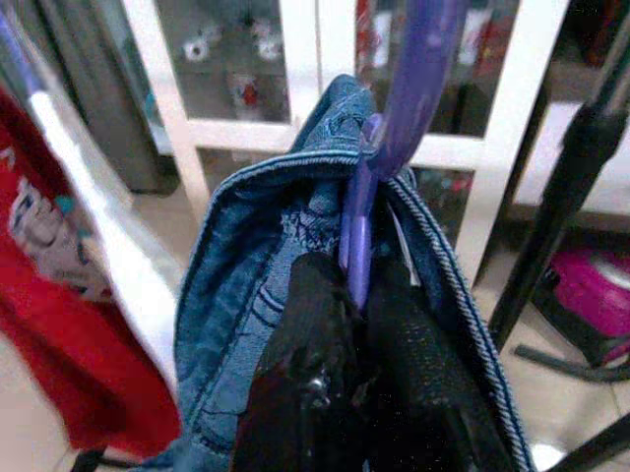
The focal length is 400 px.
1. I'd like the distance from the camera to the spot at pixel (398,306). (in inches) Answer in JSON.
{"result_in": 2.9}
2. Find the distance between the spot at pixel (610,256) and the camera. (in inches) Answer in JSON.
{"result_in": 35.8}
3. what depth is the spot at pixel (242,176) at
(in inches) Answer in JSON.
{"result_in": 4.1}
